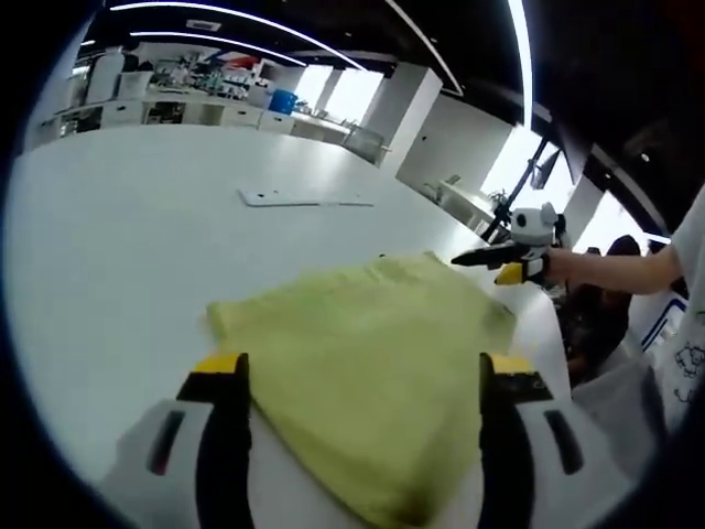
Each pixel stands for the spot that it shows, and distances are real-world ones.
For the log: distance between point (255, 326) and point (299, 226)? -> 174 mm
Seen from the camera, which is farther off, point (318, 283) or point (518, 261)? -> point (518, 261)
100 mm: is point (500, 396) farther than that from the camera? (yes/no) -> no
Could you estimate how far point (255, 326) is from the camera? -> 149 mm
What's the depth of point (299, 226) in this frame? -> 298 mm
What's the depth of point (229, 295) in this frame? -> 164 mm
